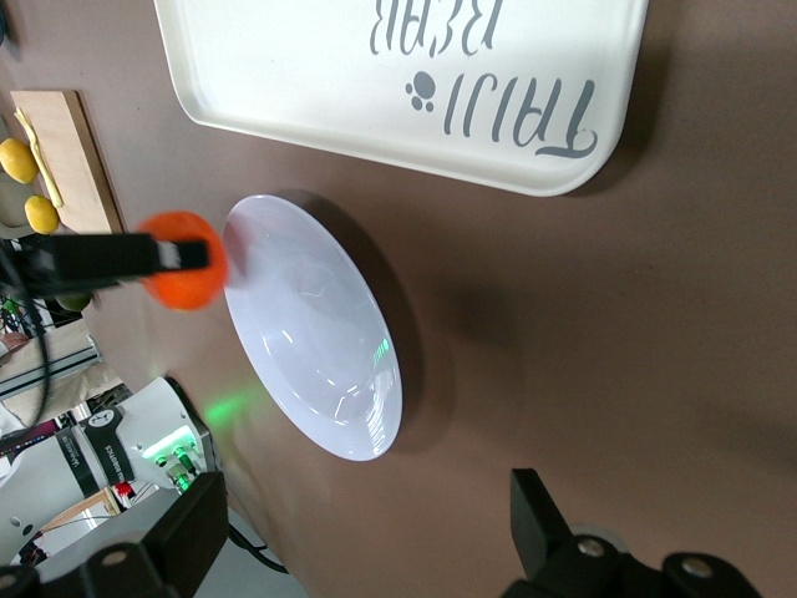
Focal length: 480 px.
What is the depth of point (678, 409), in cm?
21.7
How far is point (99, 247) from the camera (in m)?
0.328
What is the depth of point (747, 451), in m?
0.203
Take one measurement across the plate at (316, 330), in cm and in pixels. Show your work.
Physical size ≈ 21.1 cm
Edge pixels: (247, 198), (376, 457)
Size in the image = √((376 − 247)² + (457 − 198)²) = 289 px
